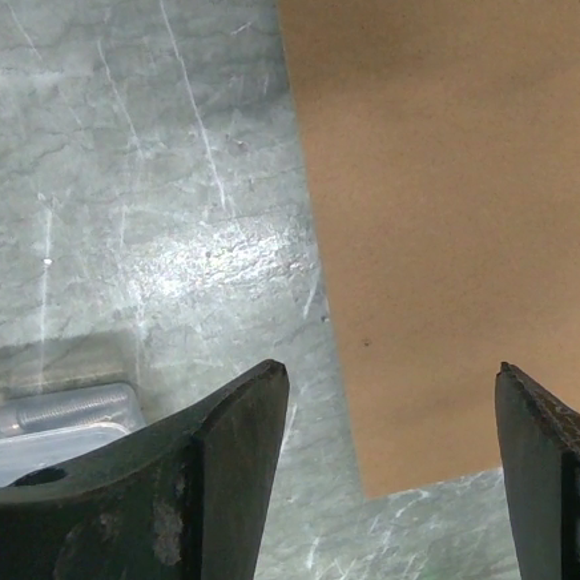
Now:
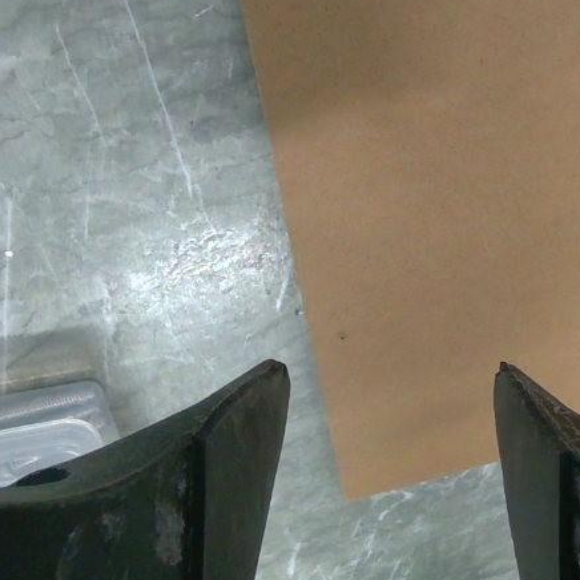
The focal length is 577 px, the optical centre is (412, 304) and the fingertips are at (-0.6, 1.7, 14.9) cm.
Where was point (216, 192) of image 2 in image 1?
[248, 203]
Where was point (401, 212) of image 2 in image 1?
[428, 223]
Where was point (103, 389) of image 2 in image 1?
[134, 390]
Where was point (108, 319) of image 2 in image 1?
[141, 324]
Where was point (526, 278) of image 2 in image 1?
[547, 288]
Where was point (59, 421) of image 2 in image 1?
[94, 423]
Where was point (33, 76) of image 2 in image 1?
[75, 91]
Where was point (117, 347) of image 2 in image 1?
[149, 351]
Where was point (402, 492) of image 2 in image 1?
[419, 491]
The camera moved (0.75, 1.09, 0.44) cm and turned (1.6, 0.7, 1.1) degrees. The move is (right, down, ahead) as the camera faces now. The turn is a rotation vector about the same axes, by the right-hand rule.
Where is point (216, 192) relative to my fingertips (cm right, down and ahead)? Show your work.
Match in image 1: (248, 203)
Lens distortion: small
Corrected for the turn = (248, 203) rotated by (-1.6, -0.7, -1.1) degrees = (239, 222)
Disparity in y = 222 - 192 = 30 px
Pixels from centre = 222 - 304 = -82 px
Depth = (focal length · move down - pixels from centre · move ahead) / disparity = (577 · 1.09 - (-82) · 0.44) / 30 = (628.93 - (-36.08)) / 30 = 665.01 / 30 = 22.2 cm
Right of the camera = (x - centre x) · depth / focal length = (216 - 412) · 22.2 / 577 = -7.5 cm
Down from the camera = (y - centre y) · depth / focal length = (192 - 304) · 22.2 / 577 = -4.3 cm
Offset = (right, down, depth) - fingertips = (-7.5, -4.3, 22.2) - (-0.6, 1.7, 14.9) = (-6.9, -6.0, 7.3) cm
Is that point where the fingertips would close? no
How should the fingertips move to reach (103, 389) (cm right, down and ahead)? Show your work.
Match in image 1: (134, 390)
Lens distortion: small
Corrected for the turn = (134, 390) rotated by (-1.6, -0.7, -1.1) degrees = (126, 413)
Disparity in y = 413 - 389 = 24 px
Pixels from centre = 413 - 304 = 109 px
Depth = (focal length · move down - pixels from centre · move ahead) / disparity = (577 · 1.09 - 109 · 0.44) / 24 = (628.93 - 47.96) / 24 = 580.97 / 24 = 24.2 cm
Right of the camera = (x - centre x) · depth / focal length = (103 - 412) · 24.2 / 577 = -13.0 cm
Down from the camera = (y - centre y) · depth / focal length = (389 - 304) · 24.2 / 577 = 3.6 cm
Offset = (right, down, depth) - fingertips = (-13.0, 3.6, 24.2) - (-0.6, 1.7, 14.9) = (-12.4, 1.9, 9.3) cm
Is that point where the fingertips would close? no
